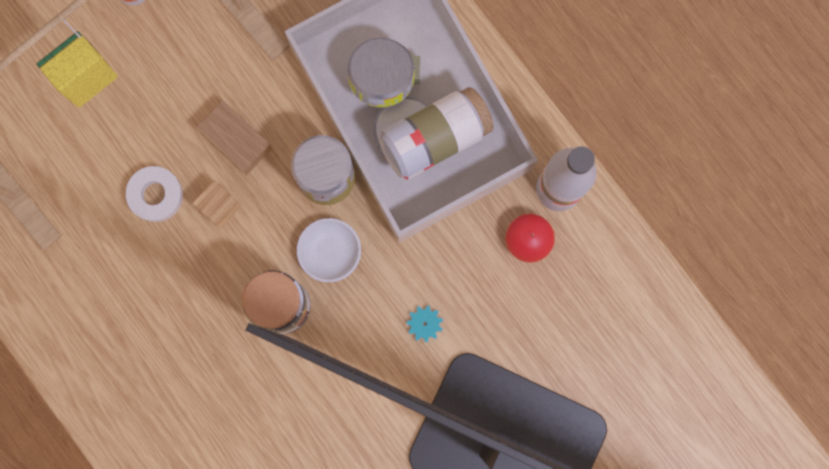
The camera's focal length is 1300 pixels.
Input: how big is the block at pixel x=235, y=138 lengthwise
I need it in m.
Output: roughly 0.09 m
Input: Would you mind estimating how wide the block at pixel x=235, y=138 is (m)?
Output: roughly 0.05 m
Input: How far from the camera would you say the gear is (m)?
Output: roughly 1.68 m
